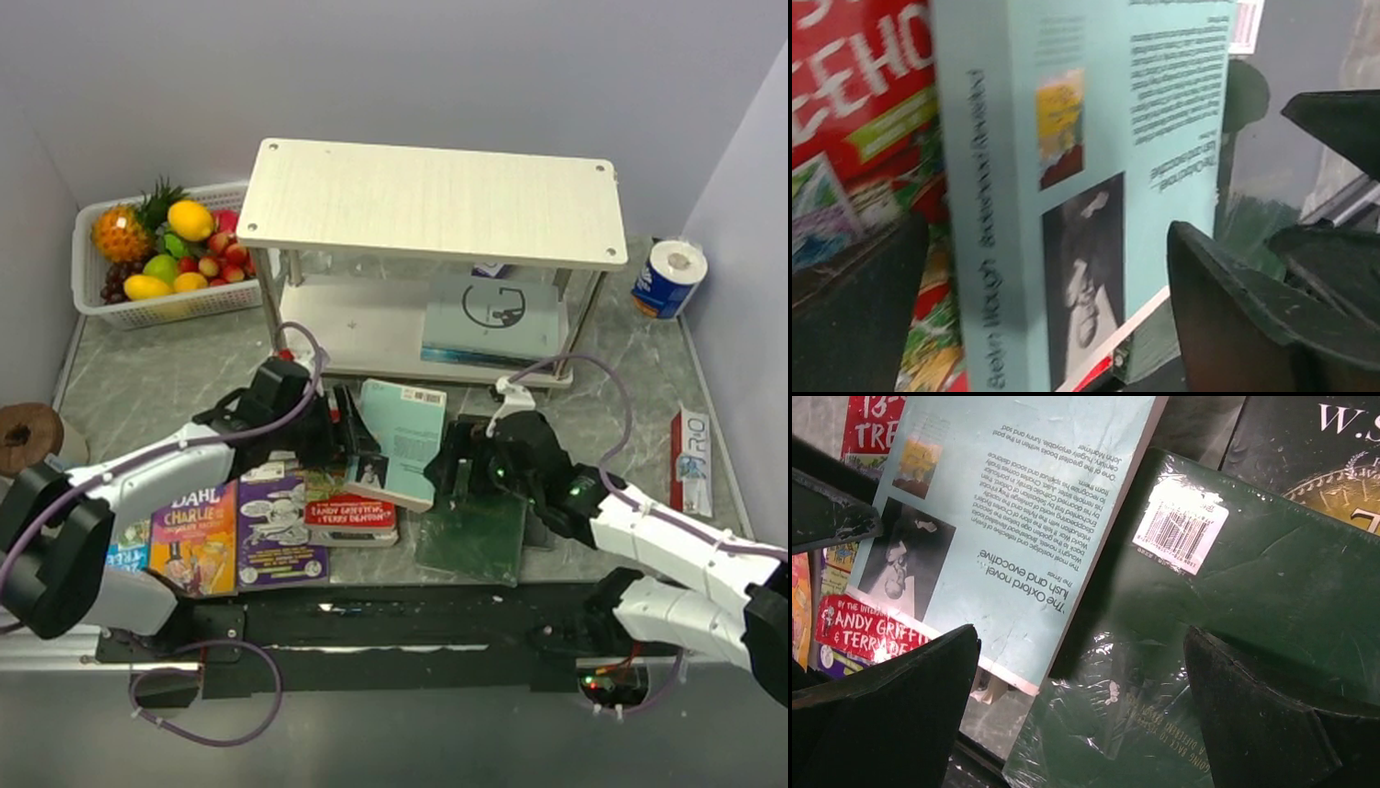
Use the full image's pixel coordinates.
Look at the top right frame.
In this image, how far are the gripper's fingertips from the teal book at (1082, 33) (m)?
About 0.053 meters from the teal book at (1082, 33).
